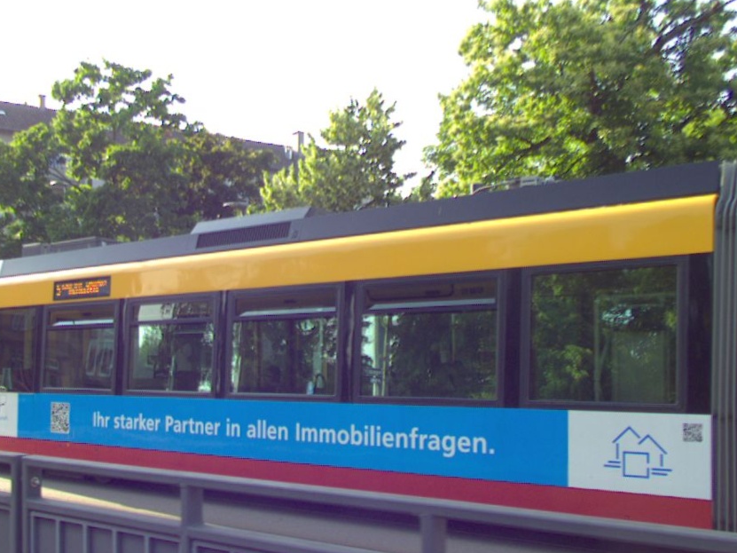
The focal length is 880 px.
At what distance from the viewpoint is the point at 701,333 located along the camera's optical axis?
7.70 metres

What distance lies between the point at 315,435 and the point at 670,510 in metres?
3.52

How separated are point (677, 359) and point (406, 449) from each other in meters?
2.52

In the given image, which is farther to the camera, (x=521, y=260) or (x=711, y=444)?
(x=521, y=260)

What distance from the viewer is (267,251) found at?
1015cm

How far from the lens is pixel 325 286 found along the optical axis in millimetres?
9602

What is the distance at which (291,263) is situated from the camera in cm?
987

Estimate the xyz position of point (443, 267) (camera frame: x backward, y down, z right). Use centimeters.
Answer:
(-890, -8, 69)

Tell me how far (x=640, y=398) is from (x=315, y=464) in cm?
332

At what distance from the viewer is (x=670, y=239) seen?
7.83 metres

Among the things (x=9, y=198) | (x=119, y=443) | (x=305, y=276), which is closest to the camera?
(x=305, y=276)

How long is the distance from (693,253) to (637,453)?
163 centimetres

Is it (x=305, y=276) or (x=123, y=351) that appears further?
(x=123, y=351)

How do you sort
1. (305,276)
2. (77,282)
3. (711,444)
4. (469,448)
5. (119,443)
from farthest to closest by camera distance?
(77,282) > (119,443) > (305,276) > (469,448) > (711,444)

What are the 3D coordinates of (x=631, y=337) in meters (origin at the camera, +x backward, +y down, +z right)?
(-8.18, 0.53, 2.22)

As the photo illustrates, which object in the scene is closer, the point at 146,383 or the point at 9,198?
the point at 146,383

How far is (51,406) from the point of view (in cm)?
1184

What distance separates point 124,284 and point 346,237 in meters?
3.38

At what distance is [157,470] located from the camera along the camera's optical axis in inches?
418

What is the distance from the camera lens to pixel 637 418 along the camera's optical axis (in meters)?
7.75

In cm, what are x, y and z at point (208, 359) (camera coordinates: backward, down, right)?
(-1241, 114, -227)

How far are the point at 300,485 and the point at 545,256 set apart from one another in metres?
3.46

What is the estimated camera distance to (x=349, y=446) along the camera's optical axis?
9171 millimetres
